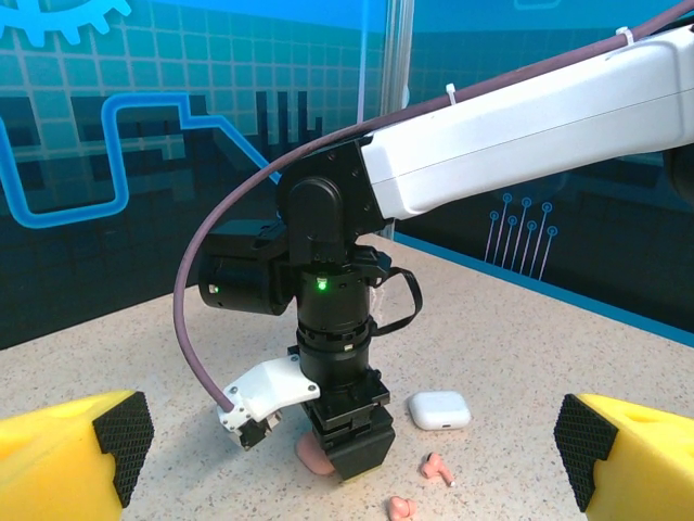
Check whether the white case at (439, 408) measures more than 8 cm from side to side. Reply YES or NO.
NO

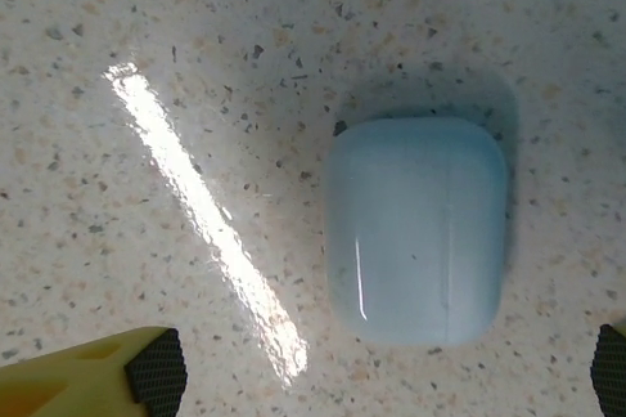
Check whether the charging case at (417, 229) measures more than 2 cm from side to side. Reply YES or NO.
YES

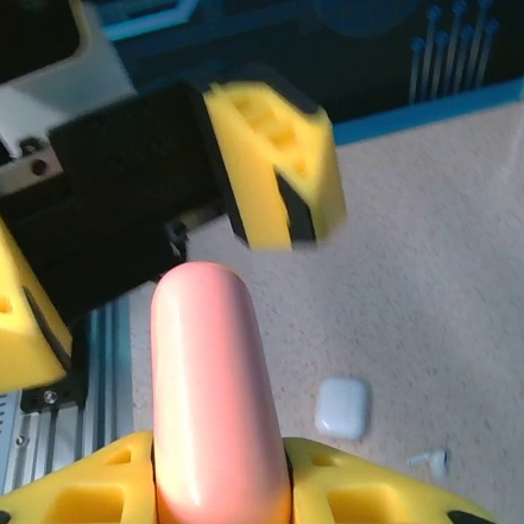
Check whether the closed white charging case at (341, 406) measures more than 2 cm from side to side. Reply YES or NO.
YES

